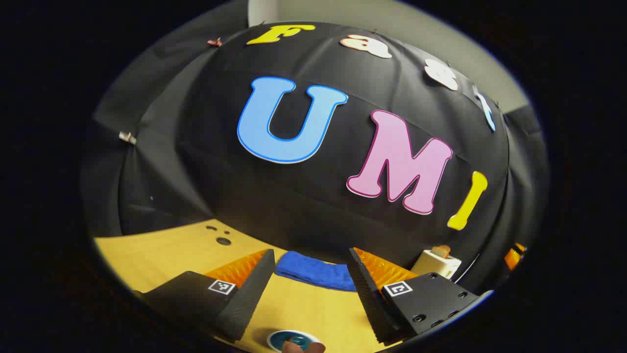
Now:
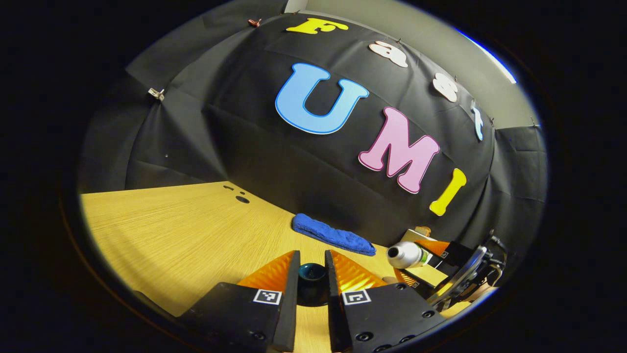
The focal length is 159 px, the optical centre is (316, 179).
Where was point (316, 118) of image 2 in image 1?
[285, 143]
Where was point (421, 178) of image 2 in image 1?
[434, 193]
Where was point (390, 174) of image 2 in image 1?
[392, 198]
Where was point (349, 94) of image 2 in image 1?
[321, 103]
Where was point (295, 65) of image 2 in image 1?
[254, 82]
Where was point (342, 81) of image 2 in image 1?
[311, 89]
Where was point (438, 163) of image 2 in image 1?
[453, 171]
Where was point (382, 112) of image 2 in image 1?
[369, 119]
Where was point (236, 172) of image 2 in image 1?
[218, 209]
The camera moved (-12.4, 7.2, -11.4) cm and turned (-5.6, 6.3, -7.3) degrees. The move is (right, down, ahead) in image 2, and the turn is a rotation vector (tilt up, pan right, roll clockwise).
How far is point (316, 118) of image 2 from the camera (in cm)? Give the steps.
In image 1: (285, 143)
Lens distortion: too large to triangulate
Depth ≈ 56.6 cm
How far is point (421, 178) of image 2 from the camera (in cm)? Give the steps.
In image 1: (434, 193)
Lens distortion: too large to triangulate
Depth ≈ 65.8 cm
